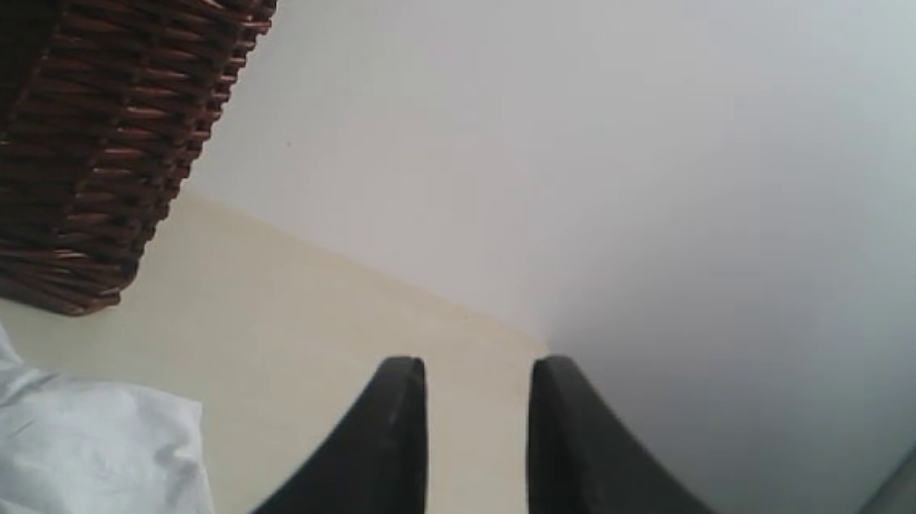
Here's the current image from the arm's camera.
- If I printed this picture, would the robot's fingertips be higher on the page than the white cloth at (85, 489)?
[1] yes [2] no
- [1]
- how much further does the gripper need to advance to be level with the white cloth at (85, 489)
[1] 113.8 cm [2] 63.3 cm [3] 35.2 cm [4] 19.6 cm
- [4]
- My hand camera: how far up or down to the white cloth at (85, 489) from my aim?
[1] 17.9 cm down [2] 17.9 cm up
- [1]
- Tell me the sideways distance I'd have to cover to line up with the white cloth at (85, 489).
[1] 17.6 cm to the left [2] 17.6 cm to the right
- [1]
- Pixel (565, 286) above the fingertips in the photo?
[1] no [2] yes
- [2]
